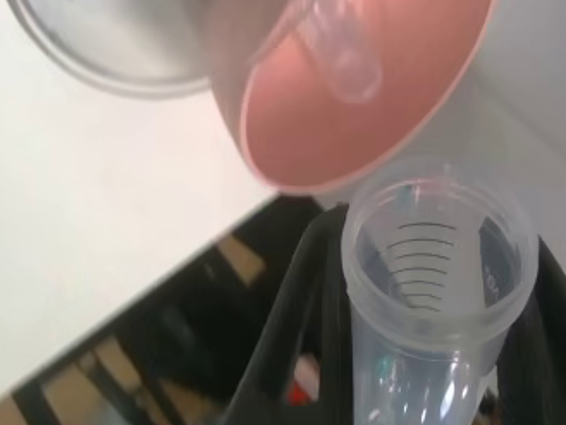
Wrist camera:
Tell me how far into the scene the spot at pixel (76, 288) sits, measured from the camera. 35.9 centimeters.
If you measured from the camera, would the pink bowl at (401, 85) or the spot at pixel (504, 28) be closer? The pink bowl at (401, 85).
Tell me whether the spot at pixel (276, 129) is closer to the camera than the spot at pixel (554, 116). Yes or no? Yes.
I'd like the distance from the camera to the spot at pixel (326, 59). 31.6 centimeters.
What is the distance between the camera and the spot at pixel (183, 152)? 33.2 centimeters.
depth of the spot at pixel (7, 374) 37.6 centimeters.
